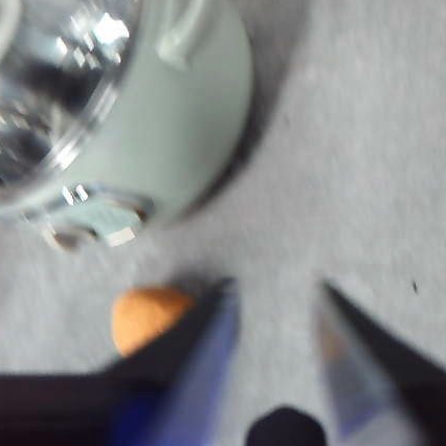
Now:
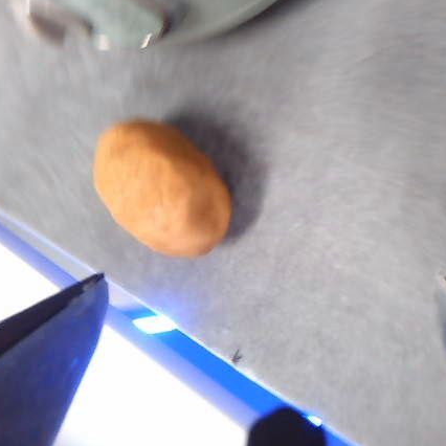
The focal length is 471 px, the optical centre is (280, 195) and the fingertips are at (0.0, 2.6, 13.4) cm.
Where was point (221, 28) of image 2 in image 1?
[182, 208]
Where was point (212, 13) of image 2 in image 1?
[170, 199]
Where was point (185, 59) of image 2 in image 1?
[169, 237]
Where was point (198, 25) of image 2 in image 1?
[165, 210]
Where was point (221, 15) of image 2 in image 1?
[177, 198]
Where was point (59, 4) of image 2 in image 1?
[71, 223]
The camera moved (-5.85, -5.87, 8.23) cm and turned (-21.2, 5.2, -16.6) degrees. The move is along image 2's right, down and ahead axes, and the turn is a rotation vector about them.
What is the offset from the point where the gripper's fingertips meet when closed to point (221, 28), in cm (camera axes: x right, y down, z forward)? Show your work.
Match in image 1: (182, 208)
Lens distortion: small
Corrected for the turn = (182, 208) rotated by (21.2, -5.2, 16.6) degrees = (155, -12)
Parallax in x = 155 - 221 = -66 px
Pixels from centre = 155 - 280 = -125 px
Depth = (focal length * move right - pixels from centre * move ahead) / parallax = (471 * (-5.85) - (-125) * 8.23) / (-66) = (-2755.35 - (-1028.75)) / (-66) = -1726.6 / (-66) = 26.2 cm
Right of the camera = (x - centre x) * depth / focal length = (221 - 280) * 26.2 / 471 = -3.3 cm
Down from the camera = (y - centre y) * depth / focal length = (28 - 195) * 26.2 / 471 = -9.3 cm
From the fingertips = (right, down, depth) - fingertips = (-3.3, -9.3, 26.2) - (0.0, 2.6, 13.4) = (-3.3, -11.9, 12.8) cm
Would closing now pinch that exact spot? no
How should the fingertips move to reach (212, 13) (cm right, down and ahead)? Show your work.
Match in image 1: (170, 199)
Lens distortion: small
Corrected for the turn = (170, 199) rotated by (21.2, -5.2, 16.6) degrees = (144, -26)
Parallax in x = 144 - 212 = -68 px
Pixels from centre = 144 - 280 = -136 px
Depth = (focal length * move right - pixels from centre * move ahead) / parallax = (471 * (-5.85) - (-136) * 8.23) / (-68) = (-2755.35 - (-1119.28)) / (-68) = -1636.07 / (-68) = 24.1 cm
Right of the camera = (x - centre x) * depth / focal length = (212 - 280) * 24.1 / 471 = -3.5 cm
Down from the camera = (y - centre y) * depth / focal length = (13 - 195) * 24.1 / 471 = -9.3 cm
From the fingertips = (right, down, depth) - fingertips = (-3.5, -9.3, 24.1) - (0.0, 2.6, 13.4) = (-3.5, -11.9, 10.7) cm
Would closing now pinch that exact spot? no
